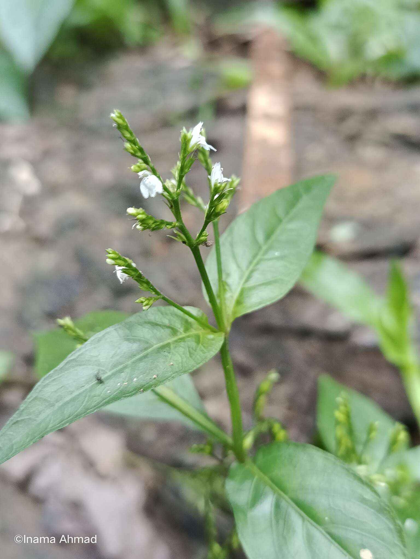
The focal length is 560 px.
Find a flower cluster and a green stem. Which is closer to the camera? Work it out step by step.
Flower cluster: at (172, 195), depth ≈ 14.4 cm
Green stem: at (224, 349), depth ≈ 16.6 cm
Depths: 14.4 < 16.6
Answer: flower cluster
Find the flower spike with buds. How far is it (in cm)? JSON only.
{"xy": [149, 220], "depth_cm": 14.5}
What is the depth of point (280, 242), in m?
0.19
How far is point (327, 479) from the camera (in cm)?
15.6
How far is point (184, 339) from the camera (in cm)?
15.5
